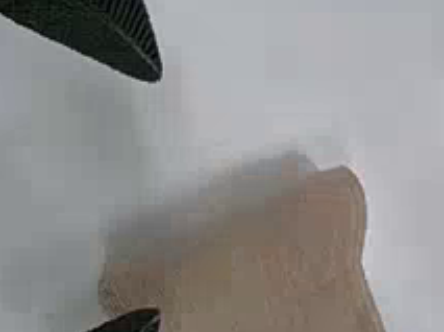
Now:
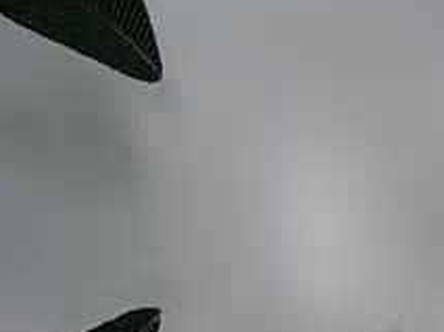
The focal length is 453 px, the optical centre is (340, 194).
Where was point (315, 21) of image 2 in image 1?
[283, 26]
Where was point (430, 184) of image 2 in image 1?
[410, 190]
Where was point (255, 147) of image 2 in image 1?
[220, 151]
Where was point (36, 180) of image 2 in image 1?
out of view
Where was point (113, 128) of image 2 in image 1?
[68, 132]
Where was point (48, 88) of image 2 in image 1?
out of view
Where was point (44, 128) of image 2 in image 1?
out of view
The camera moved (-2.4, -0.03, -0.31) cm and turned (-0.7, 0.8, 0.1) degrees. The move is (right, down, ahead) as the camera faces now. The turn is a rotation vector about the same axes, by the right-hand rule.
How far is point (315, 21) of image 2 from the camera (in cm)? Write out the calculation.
In image 1: (283, 26)
Lens distortion: small
Without the rotation = (283, 26) rotated by (0.7, -0.8, -0.1) degrees = (276, 19)
Disparity in x = 276 - 315 = -39 px
Pixels from centre = 276 - 340 = -64 px
Depth = (focal length × move right - pixels from centre × move ahead) / disparity = (453 × (-2.4) - (-64) × (-0.31)) / (-39) = (-1087.2 - 19.84) / (-39) = -1107.04 / (-39) = 28.4 cm
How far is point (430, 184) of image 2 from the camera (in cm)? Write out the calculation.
In image 1: (410, 190)
Lens distortion: small
Without the rotation = (410, 190) rotated by (0.7, -0.8, -0.1) degrees = (404, 184)
Disparity in x = 404 - 430 = -26 px
Pixels from centre = 404 - 340 = 64 px
Depth = (focal length × move right - pixels from centre × move ahead) / disparity = (453 × (-2.4) - 64 × (-0.31)) / (-26) = (-1087.2 - (-19.84)) / (-26) = -1067.36 / (-26) = 41.1 cm
